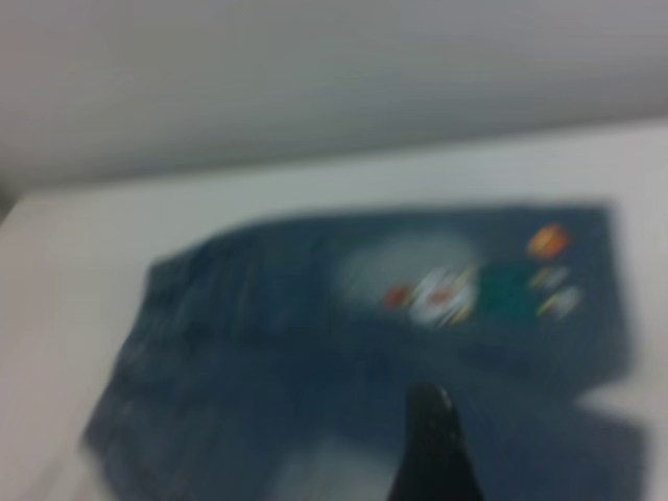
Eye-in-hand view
The point at <372, 471> has a depth from the camera of 504mm.
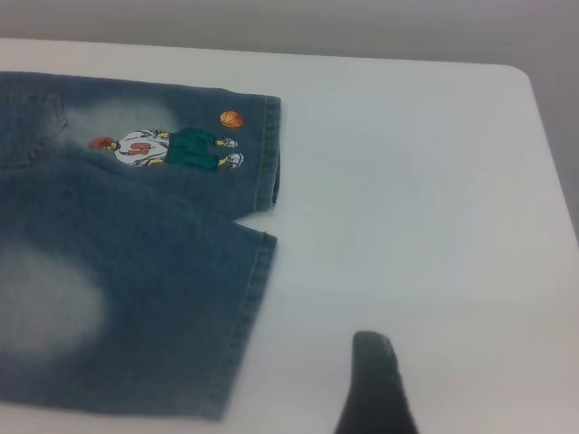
The point at <174, 14> has a depth from the camera of 794mm.
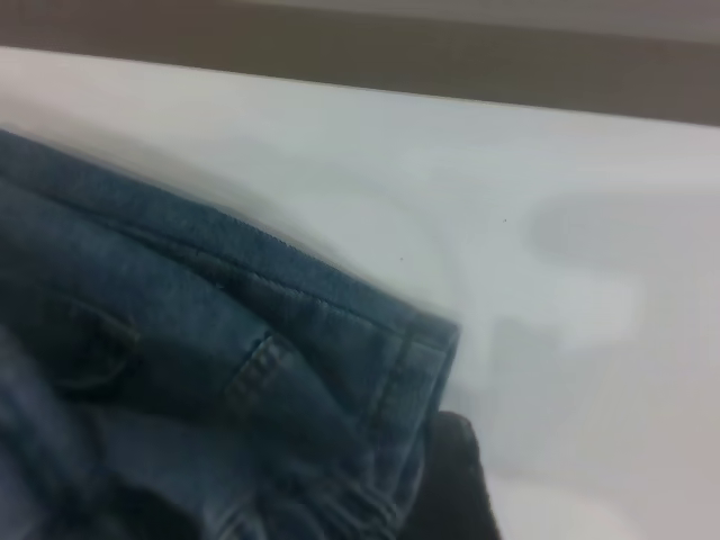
The point at <473, 314> has a depth from the camera of 313mm.
